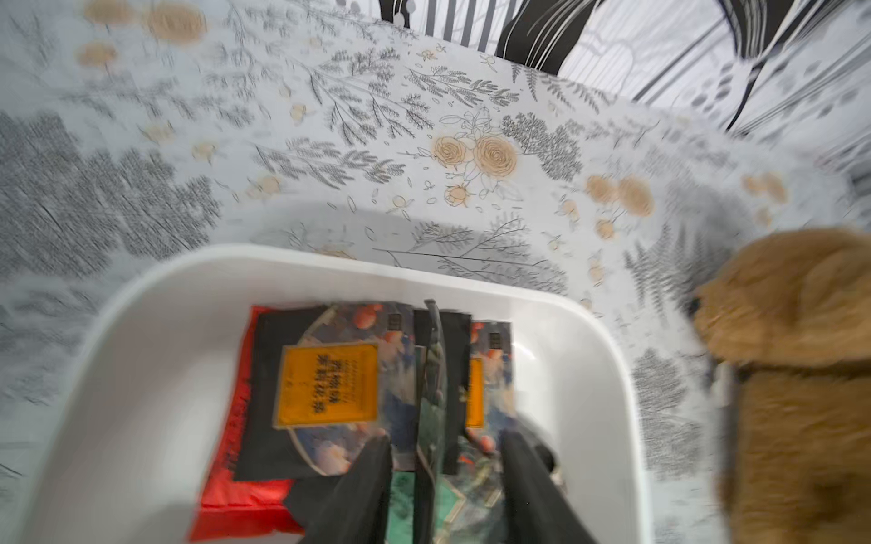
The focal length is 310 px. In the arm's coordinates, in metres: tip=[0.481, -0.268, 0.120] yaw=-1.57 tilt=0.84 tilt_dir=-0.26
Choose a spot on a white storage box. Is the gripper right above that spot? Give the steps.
White storage box: at (116, 488)
Going straight down, the gripper lands at: (407, 426)
Error right in the picture: about -0.117 m
Error up in the picture: about -0.020 m
Picture right, in the arm's axes = (cos(yaw), sin(yaw)) = (cos(-1.57), sin(-1.57)) = (0.001, -1.000)
Picture up, in the arm's axes = (-sin(yaw), cos(yaw)) = (1.000, 0.001)
Move = error right * picture right + error up * picture up = -0.117 * (0.001, -1.000) + (-0.020) * (1.000, 0.001) = (-0.020, 0.117) m
Goal = tip + move = (0.481, -0.268) + (-0.020, 0.117) = (0.461, -0.151) m
Distance to move = sqrt((-0.020)^2 + 0.117^2) = 0.119 m
Lined up (within 0.02 m)? 0.119 >= 0.02, so no
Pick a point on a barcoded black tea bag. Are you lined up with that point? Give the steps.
Barcoded black tea bag: at (334, 371)
Going straight down, the gripper lands at: (407, 426)
Error right in the picture: about -0.037 m
Error up in the picture: about 0.024 m
Picture right, in the arm's axes = (cos(yaw), sin(yaw)) = (cos(-1.57), sin(-1.57)) = (0.001, -1.000)
Picture up, in the arm's axes = (-sin(yaw), cos(yaw)) = (1.000, 0.001)
Move = error right * picture right + error up * picture up = -0.037 * (0.001, -1.000) + 0.024 * (1.000, 0.001) = (0.024, 0.037) m
Goal = tip + move = (0.481, -0.268) + (0.024, 0.037) = (0.505, -0.231) m
Distance to move = sqrt(0.024^2 + 0.037^2) = 0.044 m
Lined up (within 0.02 m)? 0.044 >= 0.02, so no
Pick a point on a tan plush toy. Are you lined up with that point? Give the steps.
Tan plush toy: at (781, 318)
Going straight down, the gripper lands at: (407, 426)
Error right in the picture: about 0.261 m
Error up in the picture: about 0.058 m
Picture right, in the arm's axes = (cos(yaw), sin(yaw)) = (cos(-1.57), sin(-1.57)) = (0.001, -1.000)
Picture up, in the arm's axes = (-sin(yaw), cos(yaw)) = (1.000, 0.001)
Move = error right * picture right + error up * picture up = 0.261 * (0.001, -1.000) + 0.058 * (1.000, 0.001) = (0.058, -0.261) m
Goal = tip + move = (0.481, -0.268) + (0.058, -0.261) = (0.539, -0.529) m
Distance to move = sqrt(0.058^2 + (-0.261)^2) = 0.267 m
Lined up (within 0.02 m)? 0.267 >= 0.02, so no
